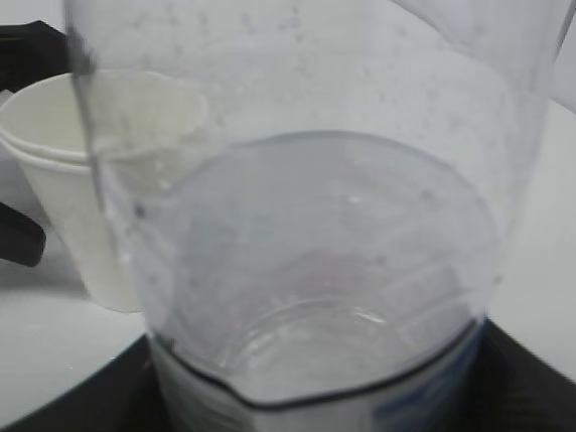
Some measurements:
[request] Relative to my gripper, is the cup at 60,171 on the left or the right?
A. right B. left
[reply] B
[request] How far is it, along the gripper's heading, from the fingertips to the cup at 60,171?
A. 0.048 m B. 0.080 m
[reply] B
